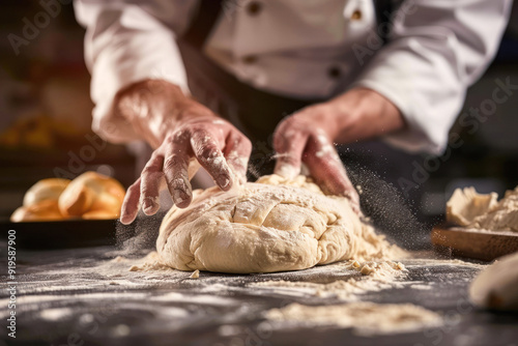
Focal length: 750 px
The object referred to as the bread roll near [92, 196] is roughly 90 millimeters long.
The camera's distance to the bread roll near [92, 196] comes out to 1018 millimeters.
